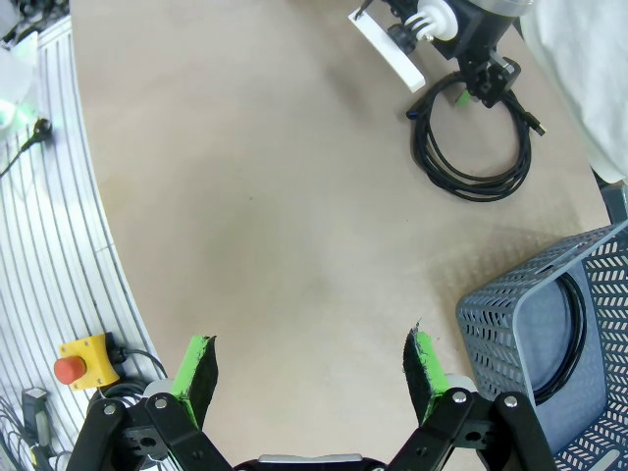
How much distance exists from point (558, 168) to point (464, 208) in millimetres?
165

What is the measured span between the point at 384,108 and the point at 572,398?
1.478 feet

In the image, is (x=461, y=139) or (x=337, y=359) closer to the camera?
(x=337, y=359)

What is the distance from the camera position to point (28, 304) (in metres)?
0.46

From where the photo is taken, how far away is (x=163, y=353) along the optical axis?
33.6cm

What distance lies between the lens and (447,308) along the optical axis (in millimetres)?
357

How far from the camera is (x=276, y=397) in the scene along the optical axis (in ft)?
1.11

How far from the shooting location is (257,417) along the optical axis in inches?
13.26

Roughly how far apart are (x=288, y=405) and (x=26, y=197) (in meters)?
0.56

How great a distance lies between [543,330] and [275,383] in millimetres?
319

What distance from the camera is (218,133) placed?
0.36 m

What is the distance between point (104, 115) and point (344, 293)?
34.5cm

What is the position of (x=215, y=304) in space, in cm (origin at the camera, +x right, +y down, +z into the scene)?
(-10.0, 6.1, 34.3)

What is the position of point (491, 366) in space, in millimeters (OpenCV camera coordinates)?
(167, 116, 293)

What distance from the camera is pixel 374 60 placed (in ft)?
1.23

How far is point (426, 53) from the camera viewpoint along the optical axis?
380 millimetres

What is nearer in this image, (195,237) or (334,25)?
(195,237)

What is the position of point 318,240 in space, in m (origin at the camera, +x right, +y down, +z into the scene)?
(0.004, -0.003, 0.354)

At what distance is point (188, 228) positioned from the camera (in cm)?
34.8

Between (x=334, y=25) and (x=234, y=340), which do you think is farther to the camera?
(x=334, y=25)

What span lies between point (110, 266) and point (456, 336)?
0.48 metres
